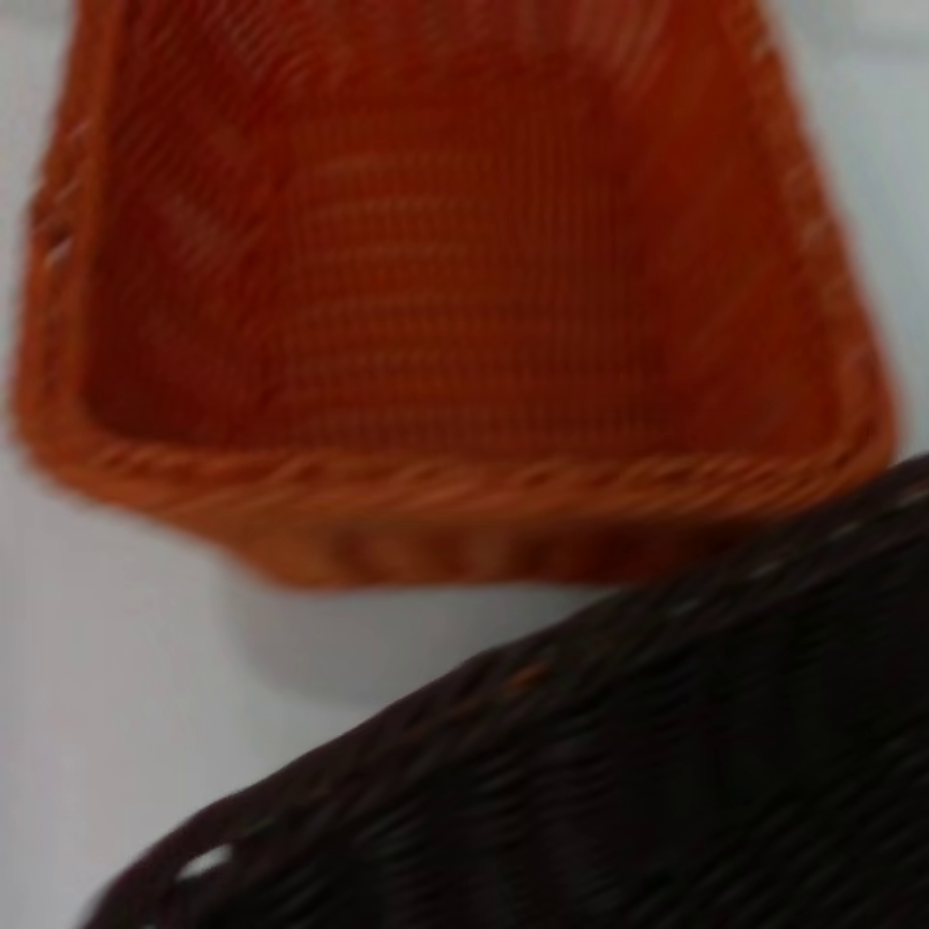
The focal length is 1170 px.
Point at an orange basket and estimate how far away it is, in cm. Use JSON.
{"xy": [448, 291], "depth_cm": 39.5}
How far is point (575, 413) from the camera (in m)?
0.373
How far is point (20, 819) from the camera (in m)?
0.297
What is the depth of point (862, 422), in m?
0.268
